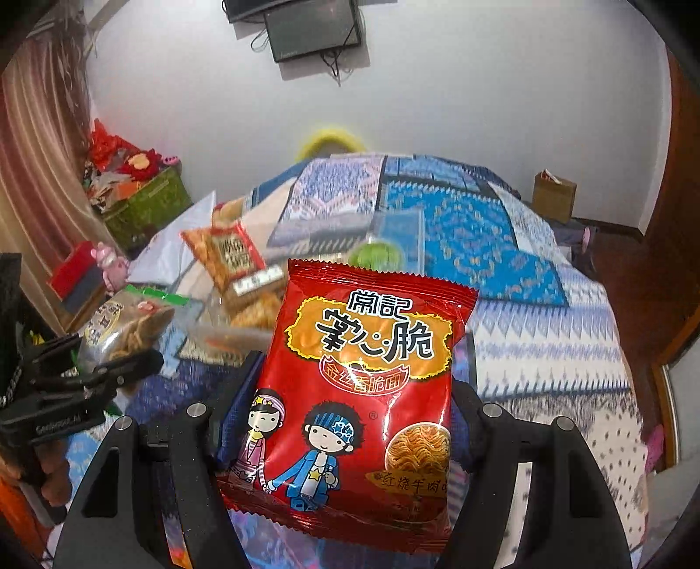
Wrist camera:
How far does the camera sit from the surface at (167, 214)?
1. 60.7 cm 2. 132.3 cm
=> 2
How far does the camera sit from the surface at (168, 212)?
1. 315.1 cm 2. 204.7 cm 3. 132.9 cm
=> 3
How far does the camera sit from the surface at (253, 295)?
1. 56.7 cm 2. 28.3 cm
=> 2
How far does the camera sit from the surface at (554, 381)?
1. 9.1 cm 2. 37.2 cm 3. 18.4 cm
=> 3
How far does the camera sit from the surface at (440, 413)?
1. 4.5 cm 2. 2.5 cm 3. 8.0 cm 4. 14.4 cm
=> 3
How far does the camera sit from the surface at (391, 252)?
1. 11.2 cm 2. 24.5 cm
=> 2
